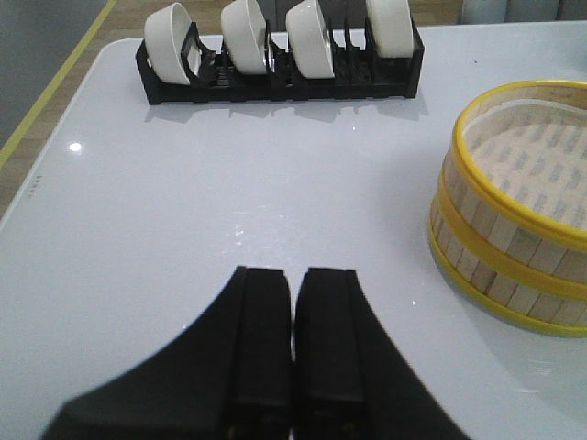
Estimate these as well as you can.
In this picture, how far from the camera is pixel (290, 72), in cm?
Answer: The camera is 68cm from pixel (290, 72).
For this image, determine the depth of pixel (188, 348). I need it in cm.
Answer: Around 8cm.
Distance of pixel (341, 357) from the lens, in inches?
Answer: 3in or so.
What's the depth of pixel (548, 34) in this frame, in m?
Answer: Close to 0.79m.
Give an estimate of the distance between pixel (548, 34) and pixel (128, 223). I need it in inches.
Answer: Roughly 30in in a straight line.
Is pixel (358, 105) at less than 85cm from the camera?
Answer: Yes
